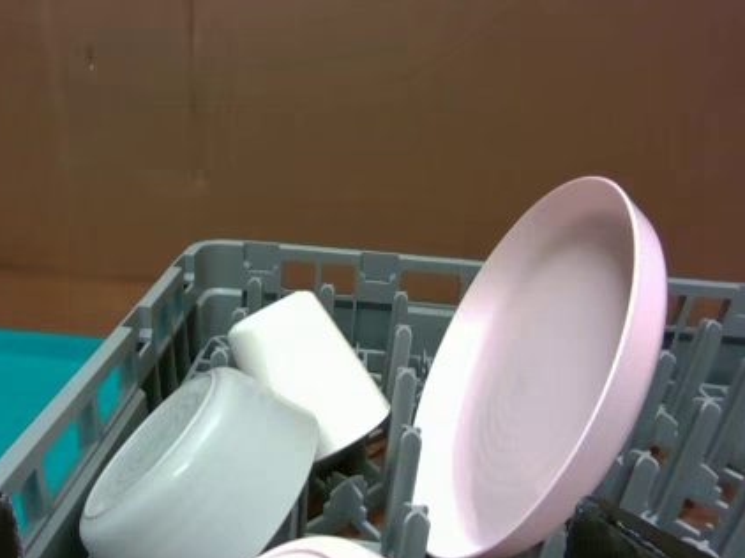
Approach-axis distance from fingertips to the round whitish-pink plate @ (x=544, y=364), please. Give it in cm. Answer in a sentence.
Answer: The gripper's remaining advance to be level with the round whitish-pink plate @ (x=544, y=364) is 17 cm.
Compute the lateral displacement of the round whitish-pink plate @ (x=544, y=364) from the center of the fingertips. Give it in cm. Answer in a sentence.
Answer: Measured left/right from the fingertips, the round whitish-pink plate @ (x=544, y=364) sits 12 cm to the right.
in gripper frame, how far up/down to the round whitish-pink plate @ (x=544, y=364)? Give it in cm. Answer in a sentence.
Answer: In the end effector's frame, the vertical correction needed to align with the round whitish-pink plate @ (x=544, y=364) is 7 cm down.
